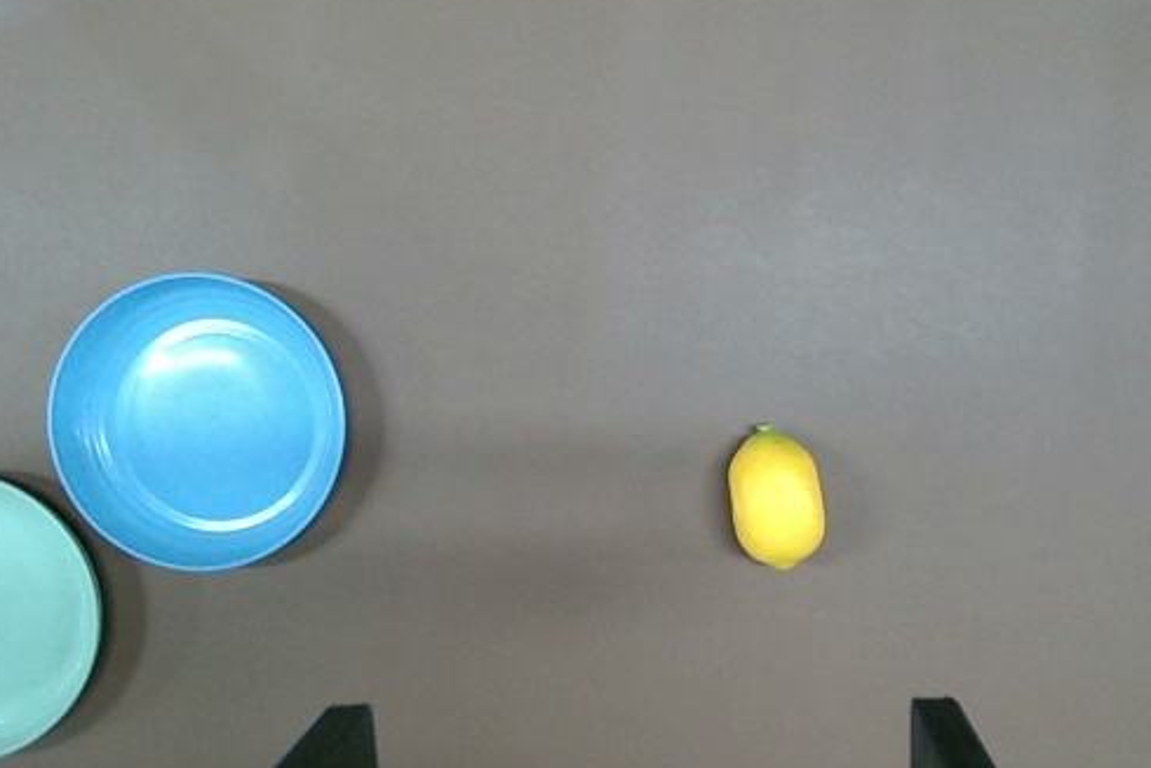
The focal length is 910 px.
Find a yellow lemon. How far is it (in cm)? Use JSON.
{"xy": [778, 496], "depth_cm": 56.3}
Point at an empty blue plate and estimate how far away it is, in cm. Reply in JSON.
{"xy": [198, 421], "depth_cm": 60.9}
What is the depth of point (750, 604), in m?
0.621
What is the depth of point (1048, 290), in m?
0.610
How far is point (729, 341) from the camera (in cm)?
61.4
